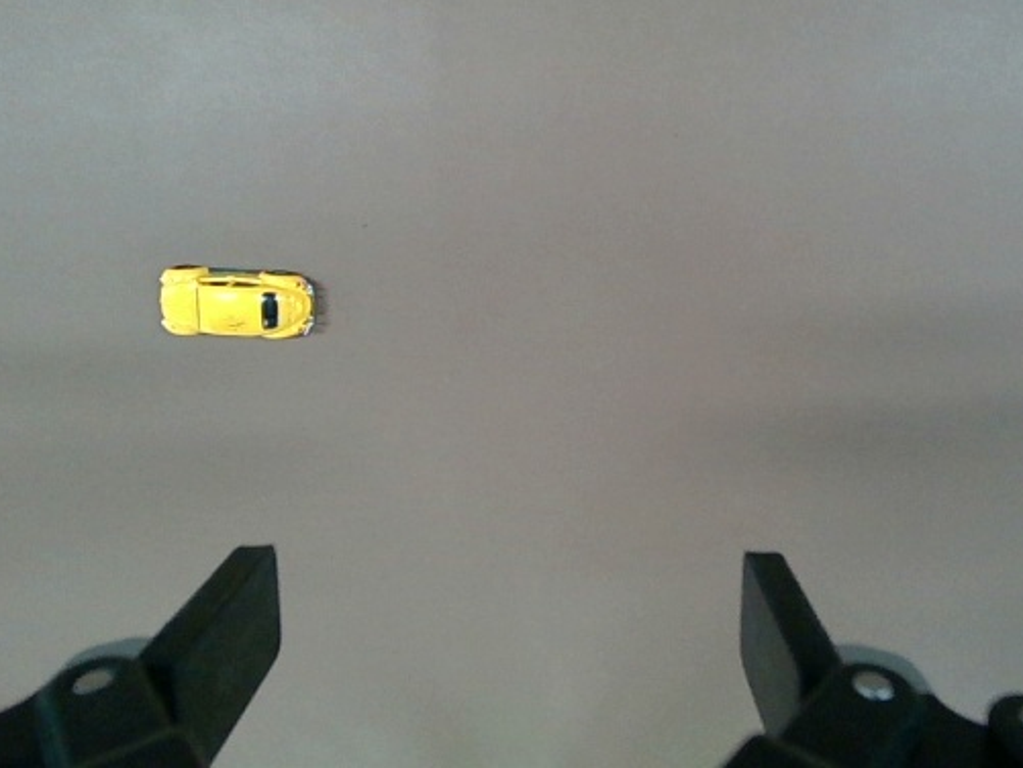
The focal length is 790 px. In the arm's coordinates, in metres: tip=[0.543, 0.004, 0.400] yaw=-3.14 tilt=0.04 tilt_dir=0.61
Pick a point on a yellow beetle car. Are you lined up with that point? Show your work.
Yellow beetle car: pixel (203, 299)
Spot straight below the gripper: (568, 286)
Offset right in the picture ~ -0.248 m
Offset up in the picture ~ -0.003 m
Picture right, in the arm's axes = (cos(yaw), sin(yaw)) = (cos(-3.14), sin(-3.14)) = (-1.000, -0.002)
Picture up, in the arm's axes = (-sin(yaw), cos(yaw)) = (0.002, -1.000)
Move = offset right * picture right + offset up * picture up = -0.248 * (-1.000, -0.002) + (-0.003) * (0.002, -1.000) = (0.248, 0.003) m
Goal = tip + move = (0.543, 0.004) + (0.248, 0.003) = (0.791, 0.007) m
Length of the move = sqrt(0.248**2 + 0.003**2) = 0.248 m
Lined up (within 0.02 m)? 0.248 >= 0.02, so no
